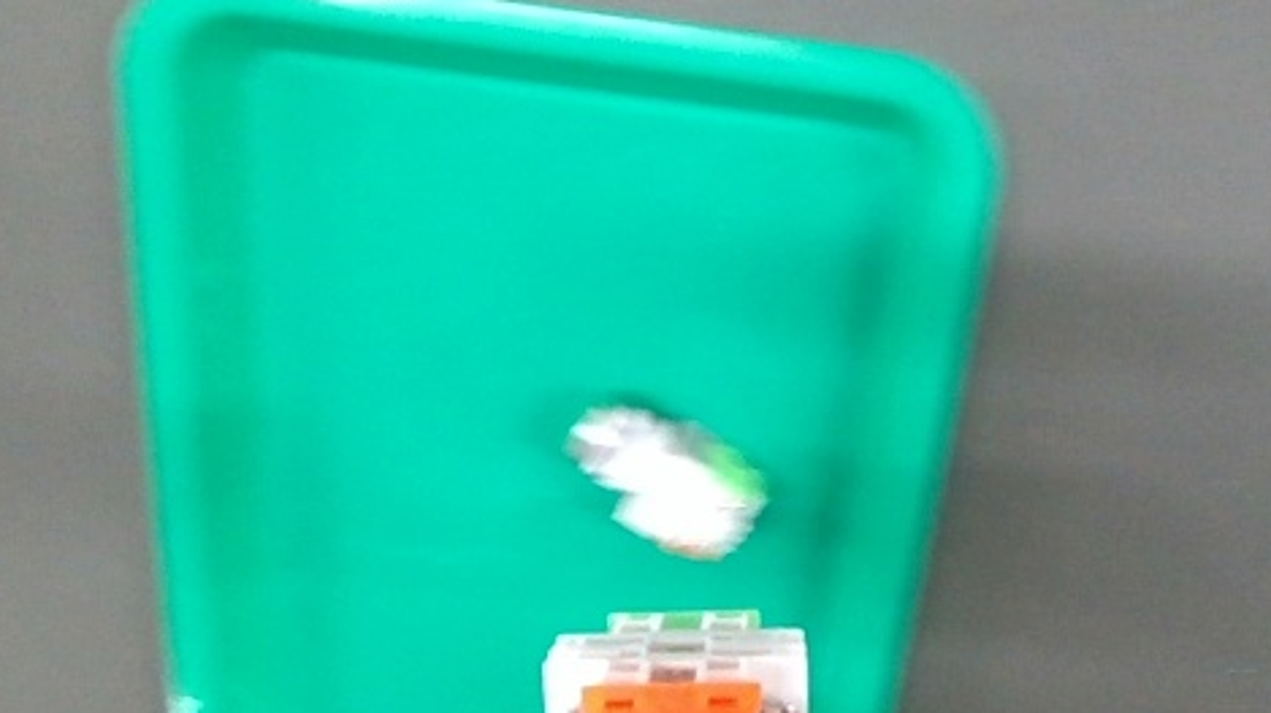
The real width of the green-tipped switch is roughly 0.044 meters.
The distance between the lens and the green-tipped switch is 0.350 meters.
